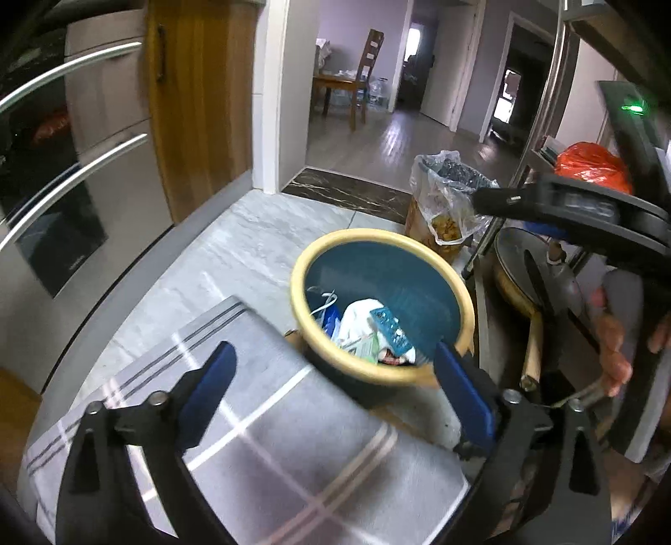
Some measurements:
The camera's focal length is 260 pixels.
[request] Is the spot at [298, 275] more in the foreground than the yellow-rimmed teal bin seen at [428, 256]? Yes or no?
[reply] Yes.
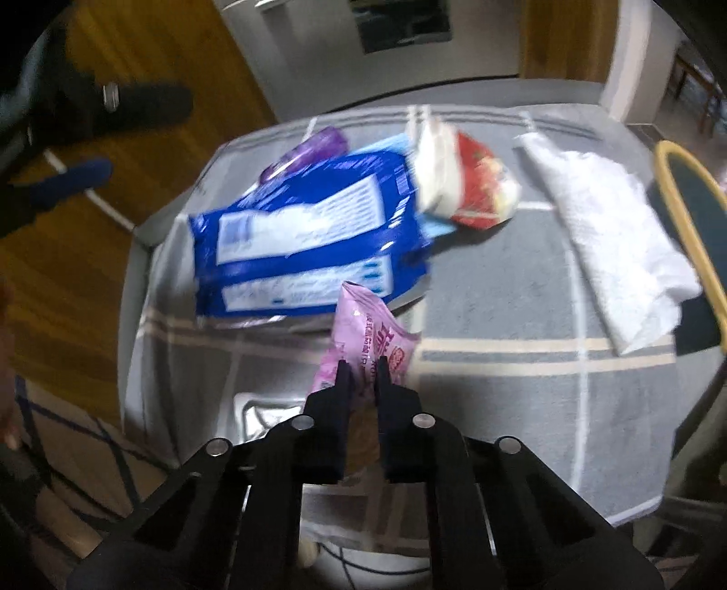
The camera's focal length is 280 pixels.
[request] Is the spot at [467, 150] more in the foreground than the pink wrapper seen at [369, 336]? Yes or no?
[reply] No.
